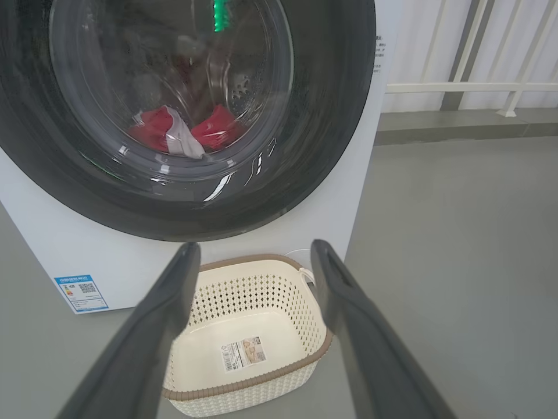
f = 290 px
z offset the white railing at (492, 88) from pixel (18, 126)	99.7 centimetres
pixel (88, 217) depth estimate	38.5 centimetres
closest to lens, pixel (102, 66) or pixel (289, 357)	Pixel (102, 66)
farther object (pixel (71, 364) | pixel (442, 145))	Pixel (442, 145)
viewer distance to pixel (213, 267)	53.3 centimetres
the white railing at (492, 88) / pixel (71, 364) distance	175.2 centimetres
